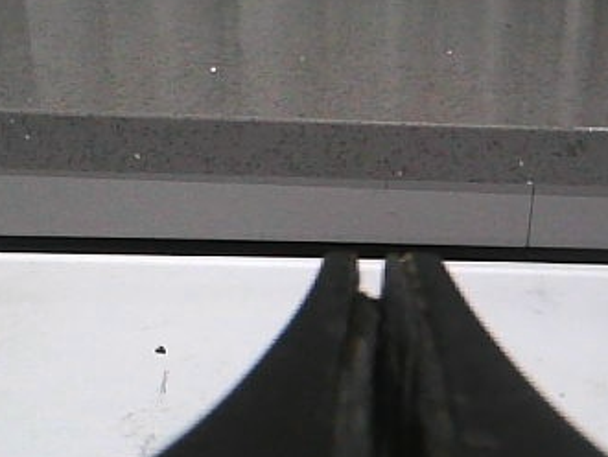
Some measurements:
(1) For this image, determine the depth of pixel (x=87, y=246).
Solution: Roughly 62.2 cm.
(2) Depth difference? pixel (x=413, y=102) vs. pixel (x=155, y=389).
Solution: Roughly 13.0 cm.
(3) Pixel (x=23, y=133) — depth?
Solution: Maybe 58.6 cm.
(4) is pixel (x=94, y=268) closer than 25 cm to the camera
Solution: No.
(5) What is the distance between the camera and pixel (x=11, y=268)?
Solution: The depth is 59.7 cm.
